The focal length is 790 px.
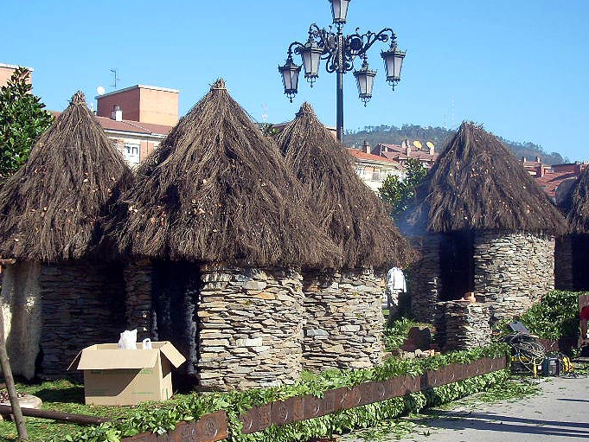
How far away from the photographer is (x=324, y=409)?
961cm

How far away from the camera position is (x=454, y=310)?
18113 millimetres

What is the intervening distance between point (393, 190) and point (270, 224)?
83.5 ft

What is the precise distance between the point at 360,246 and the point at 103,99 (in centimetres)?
4227

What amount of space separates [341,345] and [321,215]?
244cm

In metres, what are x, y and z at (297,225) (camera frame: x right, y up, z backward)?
(0.04, -0.07, -11.75)

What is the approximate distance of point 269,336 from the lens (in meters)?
11.3

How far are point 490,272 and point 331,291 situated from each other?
234 inches

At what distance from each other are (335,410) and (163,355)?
7.35 feet

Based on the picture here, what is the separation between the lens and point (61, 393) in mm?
10816

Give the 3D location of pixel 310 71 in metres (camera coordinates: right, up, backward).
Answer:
(0.34, 3.07, -16.48)

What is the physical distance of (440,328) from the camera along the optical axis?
18.5 m

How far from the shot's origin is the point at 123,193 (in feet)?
40.4

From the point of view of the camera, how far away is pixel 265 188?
11694mm

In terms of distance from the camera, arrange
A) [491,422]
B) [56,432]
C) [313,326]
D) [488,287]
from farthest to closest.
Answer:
[488,287] → [313,326] → [491,422] → [56,432]

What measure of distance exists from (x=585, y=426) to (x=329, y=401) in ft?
11.1

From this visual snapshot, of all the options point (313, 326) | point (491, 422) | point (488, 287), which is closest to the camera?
point (491, 422)

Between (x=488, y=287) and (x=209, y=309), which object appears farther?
(x=488, y=287)

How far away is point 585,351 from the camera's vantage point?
60.1 ft

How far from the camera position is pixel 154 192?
457 inches

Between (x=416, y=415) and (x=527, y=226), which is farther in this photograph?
(x=527, y=226)

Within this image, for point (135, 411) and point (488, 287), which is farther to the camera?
point (488, 287)

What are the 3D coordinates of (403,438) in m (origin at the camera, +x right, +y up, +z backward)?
(1.35, -2.70, -9.72)
